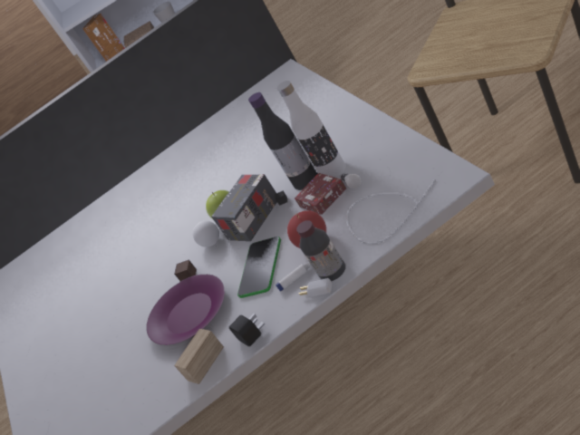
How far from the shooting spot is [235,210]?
1.63 metres

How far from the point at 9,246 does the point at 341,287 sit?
3.449ft

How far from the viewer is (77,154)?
2.05 metres

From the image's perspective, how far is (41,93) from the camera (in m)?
2.54

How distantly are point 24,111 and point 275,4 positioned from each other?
7.800 ft

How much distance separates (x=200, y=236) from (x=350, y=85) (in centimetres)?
200.3

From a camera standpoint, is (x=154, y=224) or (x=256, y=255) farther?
(x=154, y=224)

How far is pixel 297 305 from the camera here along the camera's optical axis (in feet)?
4.72

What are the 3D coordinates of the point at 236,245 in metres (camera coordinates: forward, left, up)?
(1.669, 0.113, -0.058)

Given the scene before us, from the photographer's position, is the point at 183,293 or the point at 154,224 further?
the point at 154,224

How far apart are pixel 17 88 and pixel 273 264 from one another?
135.4 cm

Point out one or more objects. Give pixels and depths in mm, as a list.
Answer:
- phone (259, 267): 1561 mm
- bottle (284, 144): 1630 mm

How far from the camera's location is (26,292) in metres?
1.94

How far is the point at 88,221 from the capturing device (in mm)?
2056

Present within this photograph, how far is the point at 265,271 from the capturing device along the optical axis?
5.066 ft

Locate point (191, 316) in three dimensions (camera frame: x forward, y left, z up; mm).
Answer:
(1556, 192, -194)

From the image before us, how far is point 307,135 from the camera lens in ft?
5.28

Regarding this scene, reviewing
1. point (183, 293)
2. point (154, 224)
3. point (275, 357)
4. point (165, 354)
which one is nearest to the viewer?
point (165, 354)
